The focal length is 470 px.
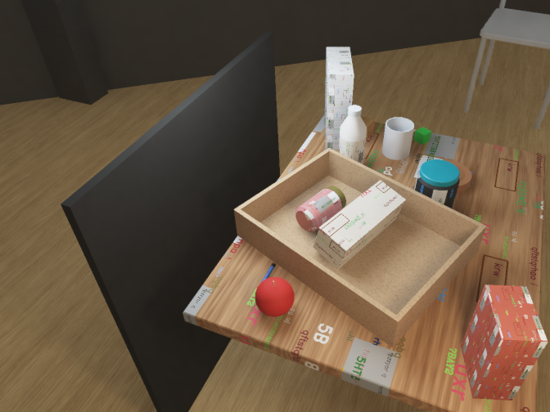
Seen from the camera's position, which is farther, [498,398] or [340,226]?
[340,226]

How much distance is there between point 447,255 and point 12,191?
2084mm

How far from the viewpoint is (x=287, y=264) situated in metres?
0.911

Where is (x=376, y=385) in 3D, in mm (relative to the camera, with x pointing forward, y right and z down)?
(746, 163, 289)

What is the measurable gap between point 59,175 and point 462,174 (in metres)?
1.959

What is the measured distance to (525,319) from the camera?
62.7 cm

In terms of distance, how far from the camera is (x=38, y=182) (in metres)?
2.311

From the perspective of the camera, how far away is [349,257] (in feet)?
3.018

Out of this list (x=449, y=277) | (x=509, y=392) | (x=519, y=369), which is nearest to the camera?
(x=519, y=369)

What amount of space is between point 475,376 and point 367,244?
1.108 feet

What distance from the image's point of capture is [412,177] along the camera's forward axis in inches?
44.57

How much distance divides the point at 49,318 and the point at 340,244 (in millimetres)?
1285

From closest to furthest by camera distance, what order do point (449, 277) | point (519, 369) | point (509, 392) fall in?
point (519, 369) → point (509, 392) → point (449, 277)

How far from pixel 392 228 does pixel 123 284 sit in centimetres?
57.4

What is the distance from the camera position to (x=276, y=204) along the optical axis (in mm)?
1046

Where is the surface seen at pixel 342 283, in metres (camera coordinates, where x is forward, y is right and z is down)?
(0.803, 0.117, 0.134)

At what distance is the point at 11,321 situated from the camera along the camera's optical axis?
1699 millimetres

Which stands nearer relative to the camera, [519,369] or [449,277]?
[519,369]

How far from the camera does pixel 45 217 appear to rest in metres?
2.118

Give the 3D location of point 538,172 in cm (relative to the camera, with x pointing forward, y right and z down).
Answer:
(112.7, 65.0, -8.3)

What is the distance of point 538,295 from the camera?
853 mm

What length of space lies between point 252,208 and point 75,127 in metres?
2.064
